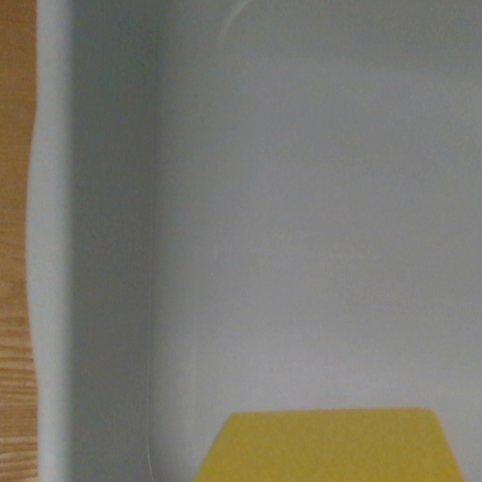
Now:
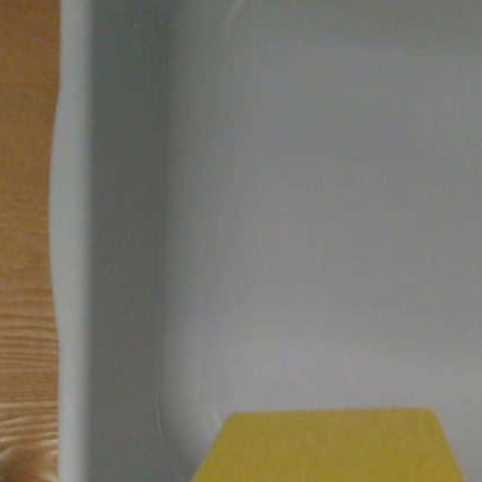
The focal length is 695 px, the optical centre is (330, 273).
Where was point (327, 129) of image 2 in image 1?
[329, 149]
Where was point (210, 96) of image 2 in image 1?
[204, 114]
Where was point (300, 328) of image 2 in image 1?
[301, 360]
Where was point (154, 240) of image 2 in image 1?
[144, 268]
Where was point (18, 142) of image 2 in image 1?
[0, 162]
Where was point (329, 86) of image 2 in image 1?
[331, 102]
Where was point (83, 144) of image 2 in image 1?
[64, 171]
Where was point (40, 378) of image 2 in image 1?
[24, 412]
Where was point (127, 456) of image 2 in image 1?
out of view
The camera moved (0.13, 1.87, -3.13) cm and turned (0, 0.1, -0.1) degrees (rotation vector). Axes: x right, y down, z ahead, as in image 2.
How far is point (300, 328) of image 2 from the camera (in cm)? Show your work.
Match in image 1: (301, 360)
Lens distortion: small
With the camera's turn undone = (301, 360) rotated by (0, -0.1, 0.1) degrees = (300, 360)
Disparity in y = 360 - 328 = 32 px
Pixels from centre = 360 - 273 = 87 px
Depth = (focal length * move down - pixels from centre * move ahead) / disparity = (695 * 1.87 - 87 * (-3.13)) / 32 = (1299.65 - (-272.31)) / 32 = 1571.96 / 32 = 49.1 cm
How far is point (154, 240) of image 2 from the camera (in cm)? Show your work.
Match in image 1: (144, 268)
Lens distortion: small
With the camera's turn undone = (144, 268) rotated by (0, -0.1, 0.1) degrees = (143, 268)
Disparity in y = 268 - 240 = 28 px
Pixels from centre = 268 - 273 = -5 px
Depth = (focal length * move down - pixels from centre * move ahead) / disparity = (695 * 1.87 - (-5) * (-3.13)) / 28 = (1299.65 - 15.65) / 28 = 1284 / 28 = 45.9 cm
